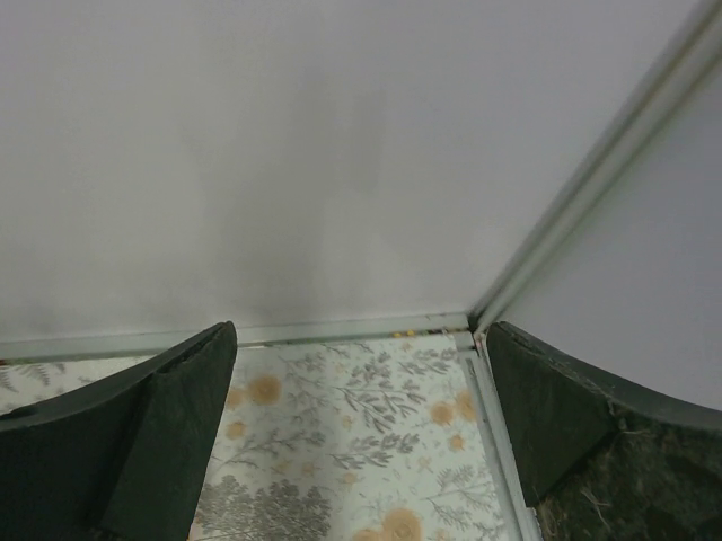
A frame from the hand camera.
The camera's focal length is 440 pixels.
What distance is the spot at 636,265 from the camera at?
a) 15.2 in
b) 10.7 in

a

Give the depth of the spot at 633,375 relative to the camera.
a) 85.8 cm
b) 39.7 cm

b

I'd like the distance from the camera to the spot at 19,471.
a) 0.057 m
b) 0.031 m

a

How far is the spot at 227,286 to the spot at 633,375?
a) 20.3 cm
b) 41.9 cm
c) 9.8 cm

b

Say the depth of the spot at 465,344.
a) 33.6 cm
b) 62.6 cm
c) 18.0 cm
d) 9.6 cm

b

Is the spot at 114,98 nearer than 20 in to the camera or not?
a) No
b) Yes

b

